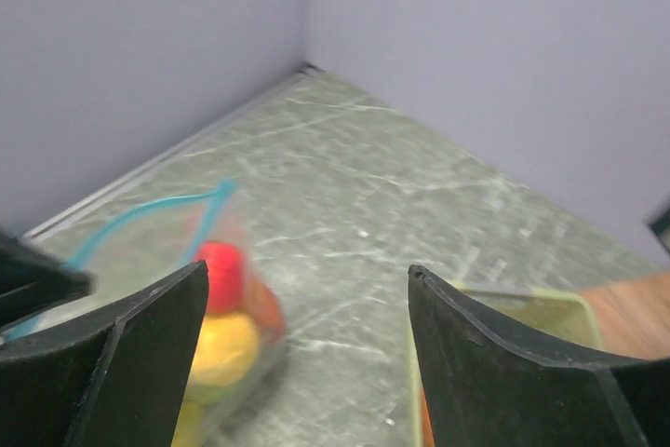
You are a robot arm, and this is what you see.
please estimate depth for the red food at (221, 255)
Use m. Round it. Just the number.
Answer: 0.37
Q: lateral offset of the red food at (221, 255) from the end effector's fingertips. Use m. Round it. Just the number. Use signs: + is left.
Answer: +0.09
